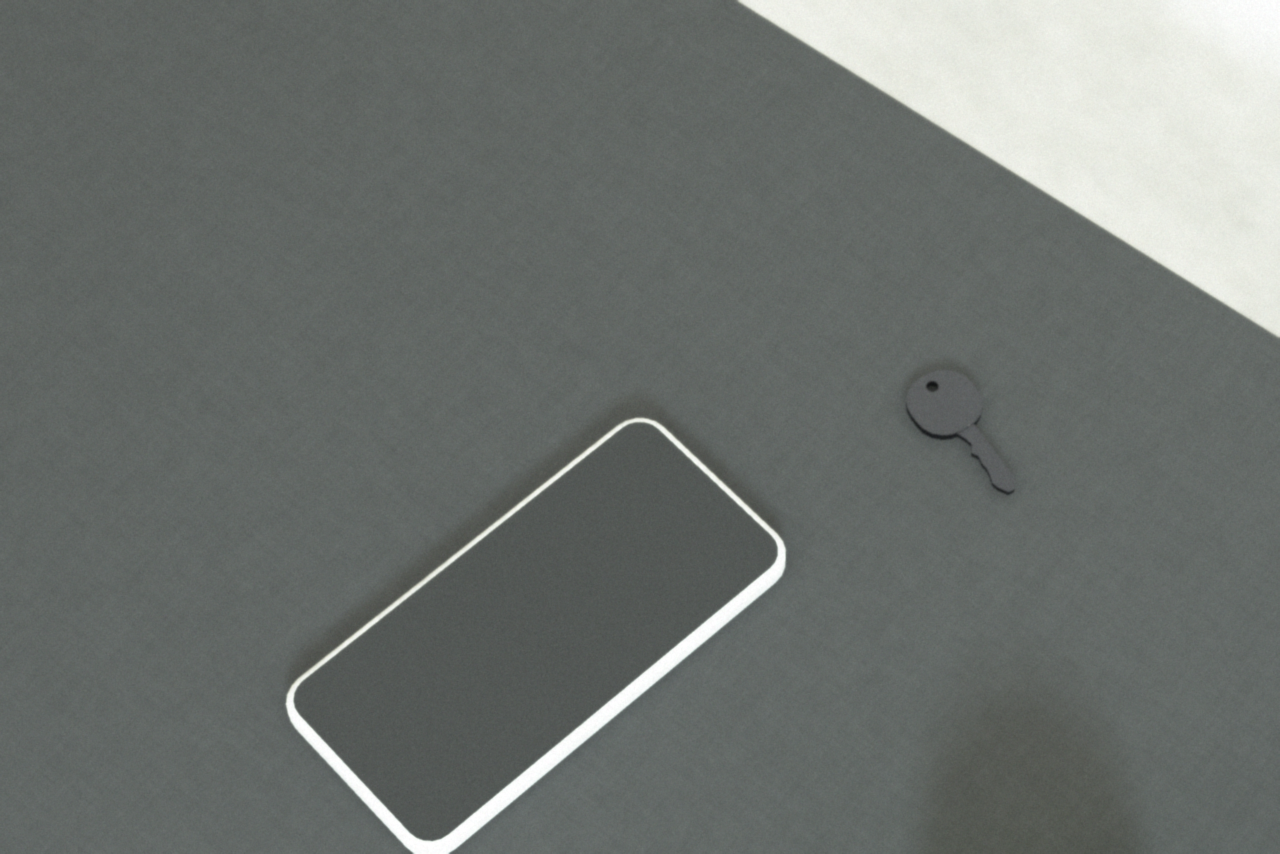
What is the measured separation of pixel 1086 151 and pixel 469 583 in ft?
1.707

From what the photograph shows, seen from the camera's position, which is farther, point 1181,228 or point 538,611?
point 1181,228

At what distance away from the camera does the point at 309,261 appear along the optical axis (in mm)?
1012

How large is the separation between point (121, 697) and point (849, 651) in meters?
0.220

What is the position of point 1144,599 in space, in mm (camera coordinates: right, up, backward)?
(153, -52, -941)

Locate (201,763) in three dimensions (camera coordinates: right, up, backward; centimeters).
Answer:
(-13.1, -10.0, -92.3)

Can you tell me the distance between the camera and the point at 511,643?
931 millimetres

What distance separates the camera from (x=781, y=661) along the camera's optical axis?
93.4 cm

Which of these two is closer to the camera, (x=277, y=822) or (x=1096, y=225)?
(x=277, y=822)

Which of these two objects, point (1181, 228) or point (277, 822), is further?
point (1181, 228)

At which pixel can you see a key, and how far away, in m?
(956, 419), 0.971 m

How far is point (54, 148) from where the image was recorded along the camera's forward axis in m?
1.037

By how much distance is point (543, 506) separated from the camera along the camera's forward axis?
3.130 ft

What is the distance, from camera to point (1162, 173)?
1339 mm

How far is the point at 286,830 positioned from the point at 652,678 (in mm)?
117

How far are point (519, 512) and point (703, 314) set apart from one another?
0.096m

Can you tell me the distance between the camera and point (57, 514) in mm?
967

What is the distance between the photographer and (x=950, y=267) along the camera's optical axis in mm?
1003
